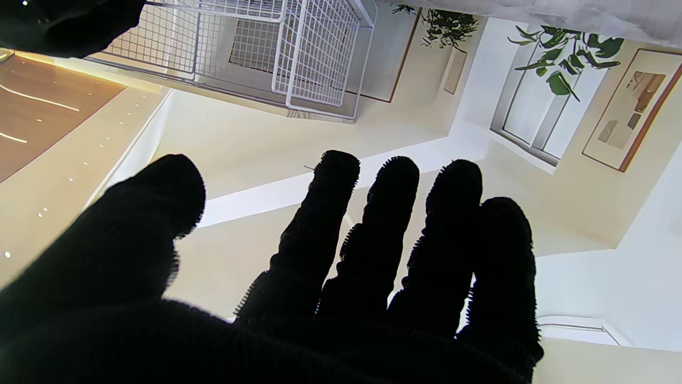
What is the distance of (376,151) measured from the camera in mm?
506

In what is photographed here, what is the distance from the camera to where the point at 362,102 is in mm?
509

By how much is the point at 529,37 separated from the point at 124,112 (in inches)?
33.55

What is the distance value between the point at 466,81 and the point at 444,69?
40mm

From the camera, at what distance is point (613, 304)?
44.5 centimetres

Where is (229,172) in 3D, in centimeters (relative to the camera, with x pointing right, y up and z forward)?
(-21.2, 5.4, 60.0)

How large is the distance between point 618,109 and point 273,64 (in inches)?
22.37

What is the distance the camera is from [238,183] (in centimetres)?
59.4

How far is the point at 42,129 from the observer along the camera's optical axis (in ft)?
2.58

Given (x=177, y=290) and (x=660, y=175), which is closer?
(x=660, y=175)

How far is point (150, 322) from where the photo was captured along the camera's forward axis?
0.165ft

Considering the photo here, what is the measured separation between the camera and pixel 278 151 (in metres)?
0.56

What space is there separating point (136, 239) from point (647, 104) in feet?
2.04

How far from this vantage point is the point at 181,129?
63.7cm

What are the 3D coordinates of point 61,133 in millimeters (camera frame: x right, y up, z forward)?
(-729, 174, 773)

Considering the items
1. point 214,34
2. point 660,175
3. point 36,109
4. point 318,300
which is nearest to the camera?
point 318,300

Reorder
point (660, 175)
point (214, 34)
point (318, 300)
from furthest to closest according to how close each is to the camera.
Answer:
point (214, 34) > point (660, 175) > point (318, 300)

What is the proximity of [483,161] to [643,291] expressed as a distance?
11.88 inches

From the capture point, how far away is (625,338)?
440mm

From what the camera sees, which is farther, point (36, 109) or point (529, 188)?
point (36, 109)

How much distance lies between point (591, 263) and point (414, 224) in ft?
0.91

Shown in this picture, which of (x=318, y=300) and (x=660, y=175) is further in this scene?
(x=660, y=175)

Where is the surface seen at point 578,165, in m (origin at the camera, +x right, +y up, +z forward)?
(0.386, 0.051, 0.453)
